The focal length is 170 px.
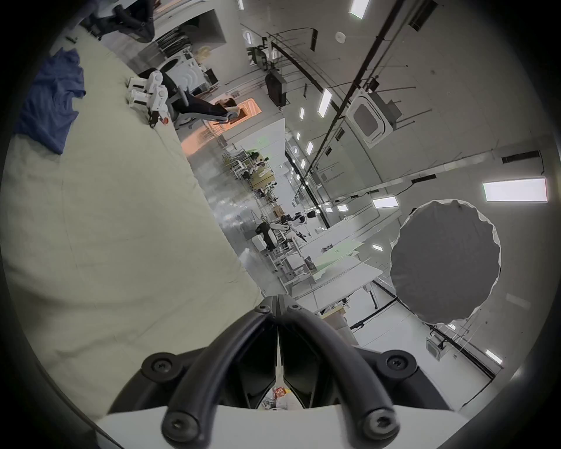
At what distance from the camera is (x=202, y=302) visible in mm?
440

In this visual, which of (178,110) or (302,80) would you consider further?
(302,80)

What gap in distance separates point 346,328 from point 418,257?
644mm

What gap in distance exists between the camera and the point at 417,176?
3.11m

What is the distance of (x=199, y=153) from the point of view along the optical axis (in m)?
3.03

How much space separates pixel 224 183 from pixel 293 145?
4999mm

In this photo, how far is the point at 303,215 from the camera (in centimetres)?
397.6

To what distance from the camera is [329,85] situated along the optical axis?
3864mm

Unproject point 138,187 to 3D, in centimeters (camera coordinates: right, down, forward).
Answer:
(-44.5, -11.7, 38.8)

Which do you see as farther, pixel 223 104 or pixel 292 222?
pixel 292 222

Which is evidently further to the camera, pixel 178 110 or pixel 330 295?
pixel 330 295

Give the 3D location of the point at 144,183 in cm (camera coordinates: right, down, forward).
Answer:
(-45.8, -14.0, 42.2)

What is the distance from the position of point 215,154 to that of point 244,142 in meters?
2.33

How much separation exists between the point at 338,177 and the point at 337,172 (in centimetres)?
23.6

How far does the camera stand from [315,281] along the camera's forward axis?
3.50 m

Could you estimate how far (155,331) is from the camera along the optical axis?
0.23 meters

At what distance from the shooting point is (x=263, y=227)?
3933 mm

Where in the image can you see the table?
(122, 227)

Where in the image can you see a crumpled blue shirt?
(49, 100)
